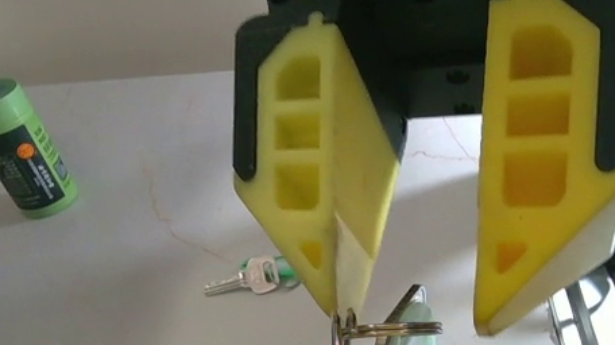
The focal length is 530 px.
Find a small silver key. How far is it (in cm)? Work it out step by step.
Position in the image: (259, 275)
Opposite edges: (213, 282), (276, 273)
Span in the image = √((276 - 213)² + (282 - 273)²) = 64 px
True span ≈ 4.6 cm
Distance = focal length · true span / span in the image = 530 · 4.6 / 64 = 38.1 cm
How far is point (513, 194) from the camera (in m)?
0.098
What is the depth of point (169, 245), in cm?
40.5
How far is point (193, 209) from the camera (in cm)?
43.6
